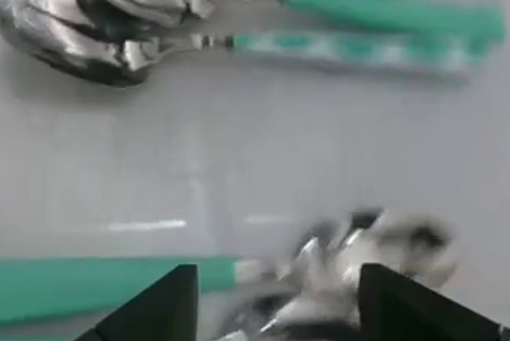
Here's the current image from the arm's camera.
Q: How far off is the plain teal handle at (388,13) from the hand's fingertips, in meters?
A: About 0.160 m straight-line.
Q: How far away from the viewer does the teal-and-white patterned handle at (426,54) sit, in meters?
A: Estimated at 0.223 m.
Q: Operator question: is the teal-and-white patterned handle at (426,54) on the right of the gripper? Reply YES or NO.
A: YES
Q: How far vertically does the teal-and-white patterned handle at (426,54) sit from the gripper's forward line, in the gripper's own frame, in meters?
A: A correction of 0.035 m up.
